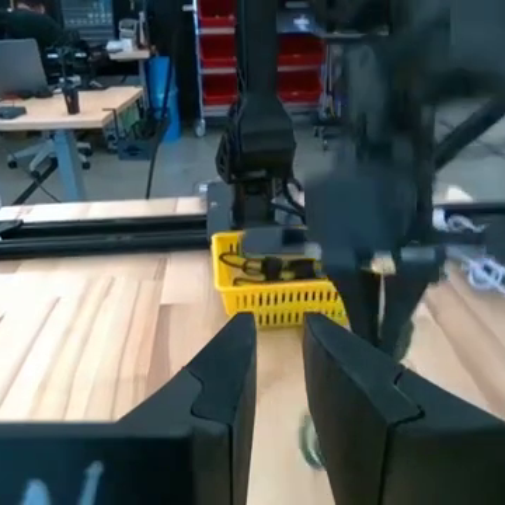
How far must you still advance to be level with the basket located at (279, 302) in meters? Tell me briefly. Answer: 0.284m.
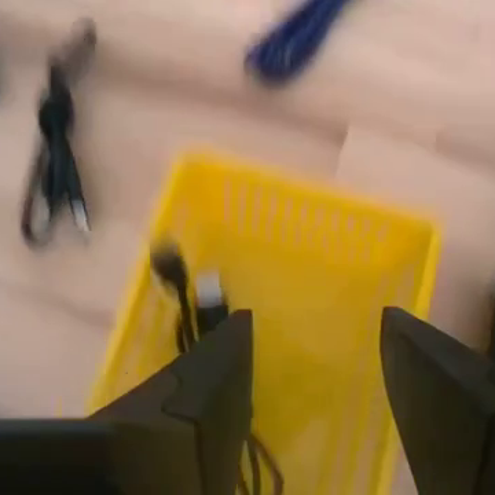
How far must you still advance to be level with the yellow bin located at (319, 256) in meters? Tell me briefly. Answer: 0.120m.
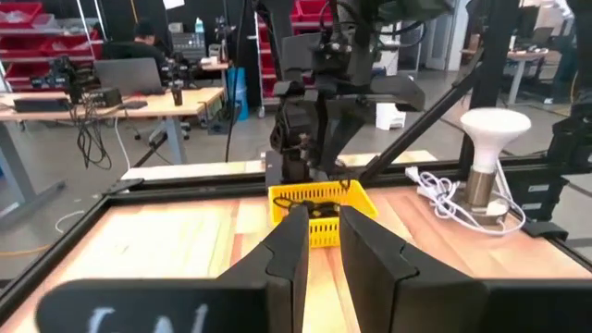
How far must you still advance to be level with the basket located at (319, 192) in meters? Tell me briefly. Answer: 0.377m.
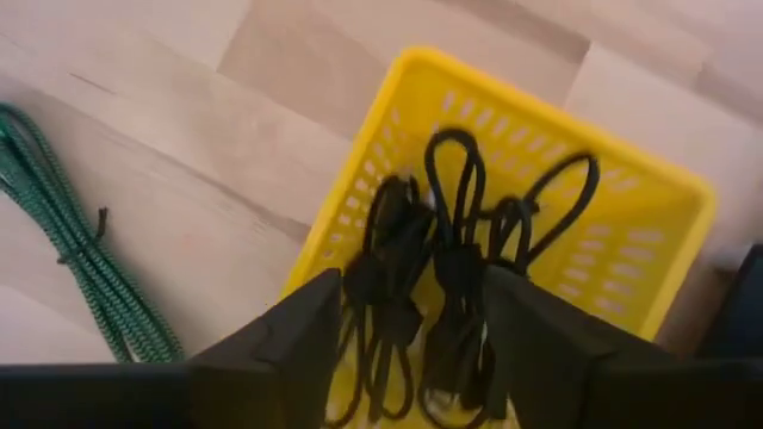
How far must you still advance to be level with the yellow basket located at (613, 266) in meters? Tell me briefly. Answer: 0.039m.
